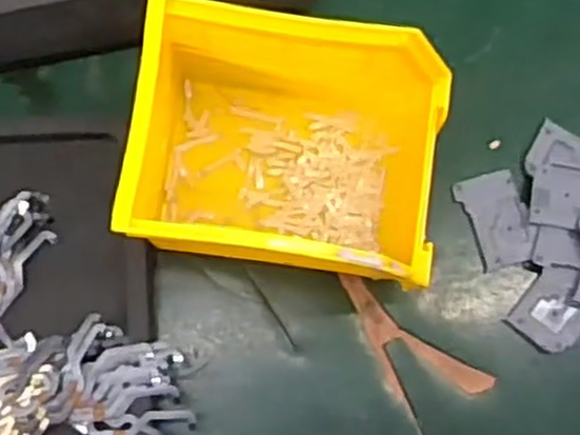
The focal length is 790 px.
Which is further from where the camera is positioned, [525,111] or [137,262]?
[525,111]

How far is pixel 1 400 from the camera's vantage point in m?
0.353

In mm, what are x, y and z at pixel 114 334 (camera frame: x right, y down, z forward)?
(-82, 55, 362)

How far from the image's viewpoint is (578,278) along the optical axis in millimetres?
388

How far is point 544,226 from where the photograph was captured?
1.295ft

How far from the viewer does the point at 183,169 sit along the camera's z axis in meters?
0.395

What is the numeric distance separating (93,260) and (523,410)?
0.727ft

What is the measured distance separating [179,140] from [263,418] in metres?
0.144

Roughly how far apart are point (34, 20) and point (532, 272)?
265 millimetres

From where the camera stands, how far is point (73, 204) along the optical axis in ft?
1.247

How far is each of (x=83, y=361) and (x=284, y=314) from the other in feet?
0.324

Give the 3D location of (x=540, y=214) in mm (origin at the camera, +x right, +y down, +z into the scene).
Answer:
(126, -1, 396)

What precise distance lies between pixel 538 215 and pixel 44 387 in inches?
9.97

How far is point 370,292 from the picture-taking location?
395 mm

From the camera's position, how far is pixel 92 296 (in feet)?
1.202

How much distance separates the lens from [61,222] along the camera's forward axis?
376 mm

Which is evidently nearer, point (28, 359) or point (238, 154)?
point (28, 359)

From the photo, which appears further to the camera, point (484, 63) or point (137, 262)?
point (484, 63)

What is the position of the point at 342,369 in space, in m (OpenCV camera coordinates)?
(0.026, 0.075, 0.383)

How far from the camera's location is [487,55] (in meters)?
0.422

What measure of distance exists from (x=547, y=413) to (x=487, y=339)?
0.150ft
